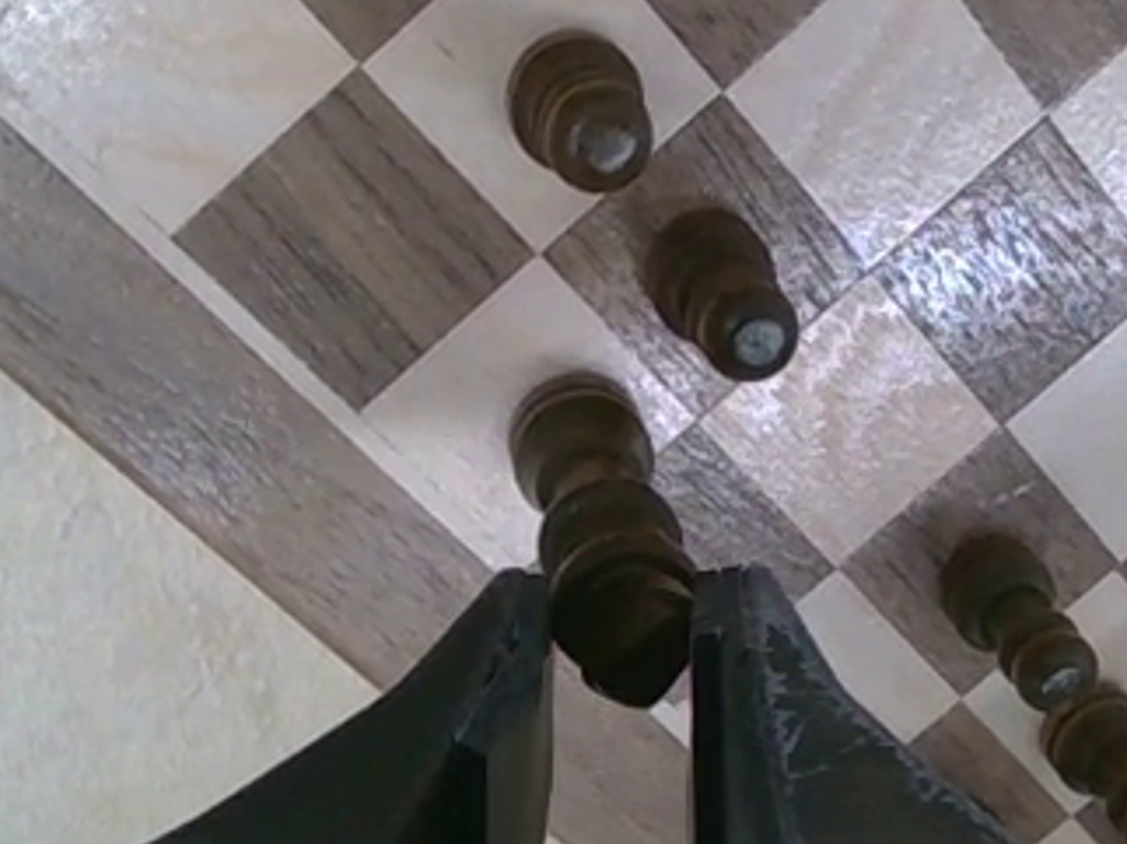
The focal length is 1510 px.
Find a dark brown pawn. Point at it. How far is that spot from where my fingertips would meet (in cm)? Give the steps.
Where the fingertips would meet: at (646, 602), depth ≈ 14.8 cm
Dark brown pawn: at (719, 295), depth ≈ 16.9 cm
Ahead = object depth − fingertip depth = 16.9 − 14.8 = 2.1 cm
Right of the fingertips ≈ 0.7 cm
Down from the fingertips ≈ -3.1 cm
Total distance = √(ahead² + right² + down²) = √(2.1² + 0.7² + (-3.1)²) = 3.8 cm
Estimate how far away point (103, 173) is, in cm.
16.9
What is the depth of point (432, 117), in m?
0.174
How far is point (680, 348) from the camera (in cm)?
19.1
